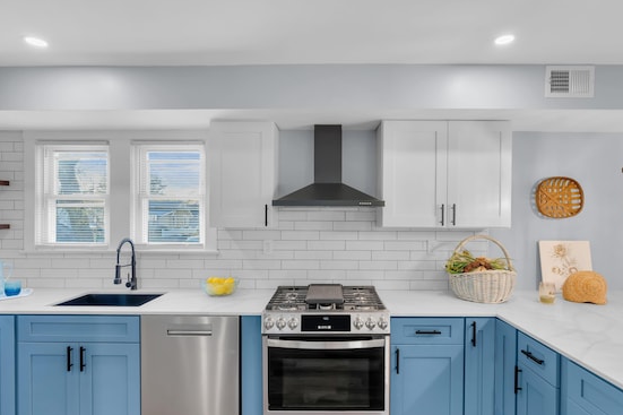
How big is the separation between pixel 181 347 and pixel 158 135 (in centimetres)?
168

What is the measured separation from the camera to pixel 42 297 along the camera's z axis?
2.86m

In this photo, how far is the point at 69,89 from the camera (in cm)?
261

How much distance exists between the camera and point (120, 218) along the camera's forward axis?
3.22m

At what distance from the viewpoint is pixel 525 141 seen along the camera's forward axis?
3.10 m

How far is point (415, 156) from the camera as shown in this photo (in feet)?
9.07

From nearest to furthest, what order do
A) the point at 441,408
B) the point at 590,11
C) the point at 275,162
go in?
the point at 590,11
the point at 441,408
the point at 275,162

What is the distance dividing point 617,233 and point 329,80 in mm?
2621

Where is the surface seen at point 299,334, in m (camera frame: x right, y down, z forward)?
(-0.07, 0.77, 2.35)

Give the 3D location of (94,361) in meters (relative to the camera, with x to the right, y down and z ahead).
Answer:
(-1.38, 0.98, 2.50)

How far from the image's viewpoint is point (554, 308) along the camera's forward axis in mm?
2483

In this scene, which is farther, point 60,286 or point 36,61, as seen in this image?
point 60,286

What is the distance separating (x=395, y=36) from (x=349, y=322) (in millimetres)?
1654

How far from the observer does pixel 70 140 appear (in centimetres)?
323

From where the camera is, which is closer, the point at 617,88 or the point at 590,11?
the point at 590,11

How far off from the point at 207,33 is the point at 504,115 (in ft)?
6.40

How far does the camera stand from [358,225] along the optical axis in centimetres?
312

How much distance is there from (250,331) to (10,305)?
158cm

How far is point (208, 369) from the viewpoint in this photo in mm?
2465

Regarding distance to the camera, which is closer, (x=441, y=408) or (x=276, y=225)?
(x=441, y=408)

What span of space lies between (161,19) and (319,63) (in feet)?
3.12

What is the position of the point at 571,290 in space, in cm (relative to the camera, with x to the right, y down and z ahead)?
(181, 58, 264)

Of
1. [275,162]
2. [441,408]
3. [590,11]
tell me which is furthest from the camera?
[275,162]
